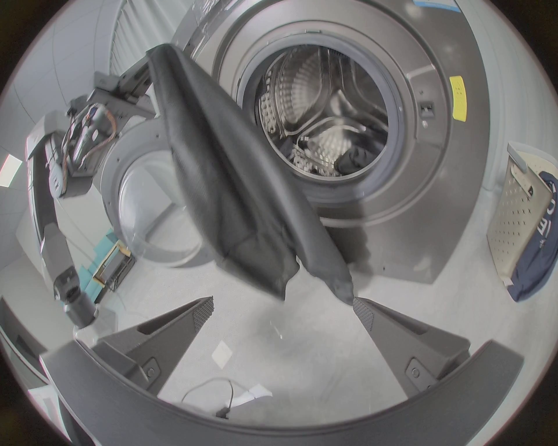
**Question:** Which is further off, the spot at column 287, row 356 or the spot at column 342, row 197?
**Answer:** The spot at column 287, row 356.

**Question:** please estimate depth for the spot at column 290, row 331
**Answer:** Approximately 43.4 cm.

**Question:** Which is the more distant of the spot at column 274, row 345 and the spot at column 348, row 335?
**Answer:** The spot at column 274, row 345.

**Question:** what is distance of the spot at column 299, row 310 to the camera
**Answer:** Approximately 47.7 cm.

